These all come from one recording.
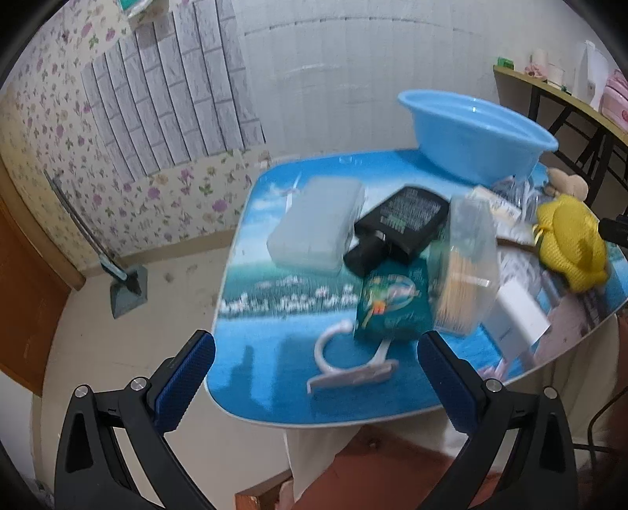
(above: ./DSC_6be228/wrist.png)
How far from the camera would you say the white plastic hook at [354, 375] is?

about 13.3 cm

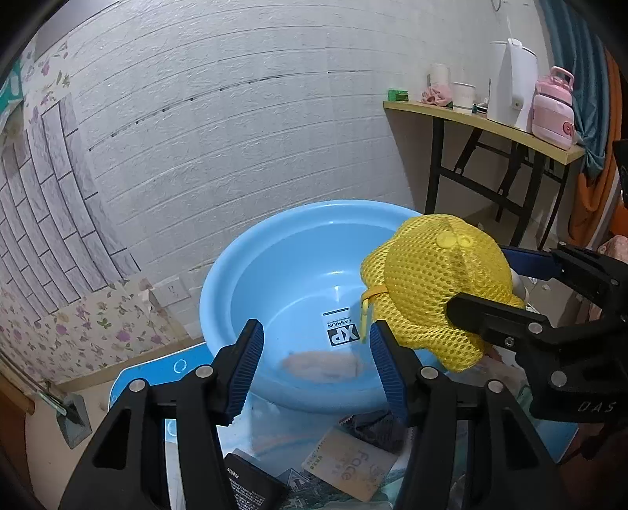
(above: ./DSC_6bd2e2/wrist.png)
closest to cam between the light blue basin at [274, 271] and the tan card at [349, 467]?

the tan card

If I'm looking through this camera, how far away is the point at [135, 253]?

about 56.0 cm

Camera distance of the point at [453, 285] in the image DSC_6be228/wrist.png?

about 11.6 cm

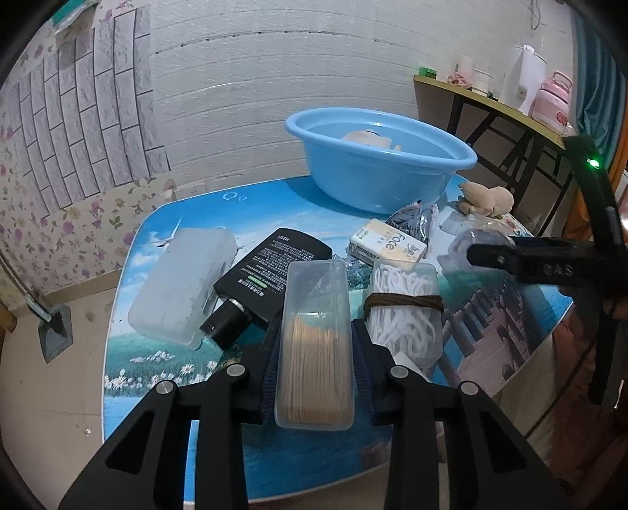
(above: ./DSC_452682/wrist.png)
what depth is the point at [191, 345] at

about 14.7 cm

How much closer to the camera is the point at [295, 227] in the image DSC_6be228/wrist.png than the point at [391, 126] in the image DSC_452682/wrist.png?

15.9 cm

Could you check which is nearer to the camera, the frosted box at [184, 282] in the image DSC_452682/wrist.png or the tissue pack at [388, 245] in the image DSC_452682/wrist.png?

the frosted box

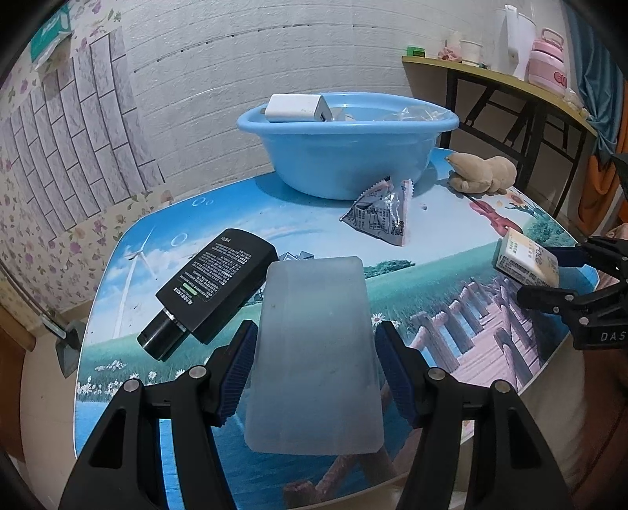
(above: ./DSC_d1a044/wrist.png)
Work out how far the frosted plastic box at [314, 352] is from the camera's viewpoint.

about 9.4 cm

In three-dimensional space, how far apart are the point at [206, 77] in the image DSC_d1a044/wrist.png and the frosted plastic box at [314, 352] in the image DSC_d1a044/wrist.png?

about 74.7 cm

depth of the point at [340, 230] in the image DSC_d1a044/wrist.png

about 21.7 cm

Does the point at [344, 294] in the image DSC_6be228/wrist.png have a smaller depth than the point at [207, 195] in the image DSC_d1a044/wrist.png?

yes

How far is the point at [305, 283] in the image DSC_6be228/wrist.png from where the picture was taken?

about 19.5 cm

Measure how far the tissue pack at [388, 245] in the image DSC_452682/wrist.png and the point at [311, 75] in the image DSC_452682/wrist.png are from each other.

about 67.7 cm

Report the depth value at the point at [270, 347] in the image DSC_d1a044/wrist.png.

about 9.6 cm

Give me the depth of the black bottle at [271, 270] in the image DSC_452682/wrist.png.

about 18.3 cm

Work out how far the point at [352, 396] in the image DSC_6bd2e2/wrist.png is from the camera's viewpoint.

about 11.8 cm

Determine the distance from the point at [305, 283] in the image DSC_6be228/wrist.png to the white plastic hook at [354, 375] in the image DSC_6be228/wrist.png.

about 8.6 cm

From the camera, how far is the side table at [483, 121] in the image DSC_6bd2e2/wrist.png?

about 37.5 cm

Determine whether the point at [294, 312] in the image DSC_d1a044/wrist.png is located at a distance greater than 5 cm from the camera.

yes

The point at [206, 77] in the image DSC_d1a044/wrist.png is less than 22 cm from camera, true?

no

